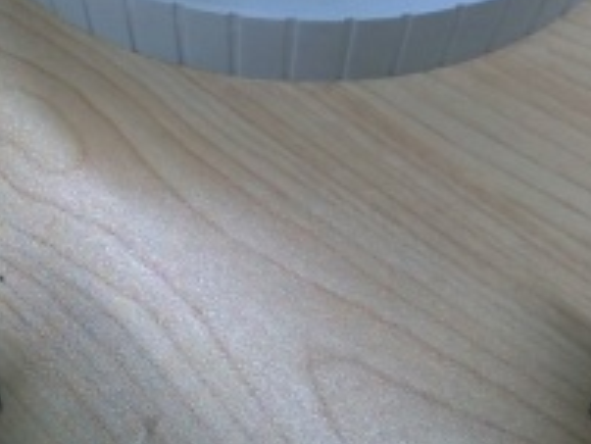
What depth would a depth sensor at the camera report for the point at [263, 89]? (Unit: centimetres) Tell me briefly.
Around 12.2 centimeters.
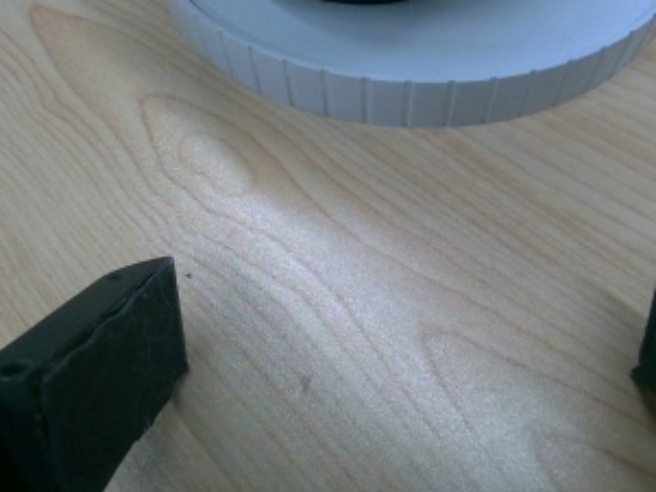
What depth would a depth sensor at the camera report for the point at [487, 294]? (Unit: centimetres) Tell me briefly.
Around 9.9 centimeters.
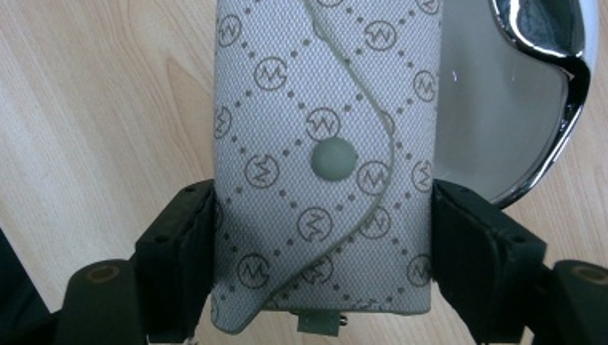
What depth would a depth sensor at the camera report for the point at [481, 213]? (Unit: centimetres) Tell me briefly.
Around 7.8 centimeters.
